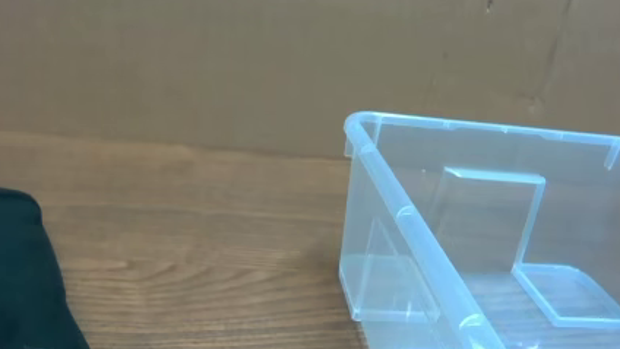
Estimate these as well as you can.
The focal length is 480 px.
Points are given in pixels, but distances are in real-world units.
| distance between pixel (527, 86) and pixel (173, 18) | 45.1 cm |
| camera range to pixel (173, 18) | 55.0 cm |
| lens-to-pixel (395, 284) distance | 28.4 cm |
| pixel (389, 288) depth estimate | 29.5 cm |
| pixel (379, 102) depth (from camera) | 62.2 cm |
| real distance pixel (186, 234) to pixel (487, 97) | 43.0 cm |
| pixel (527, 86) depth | 63.9 cm |
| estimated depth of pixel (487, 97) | 63.9 cm |
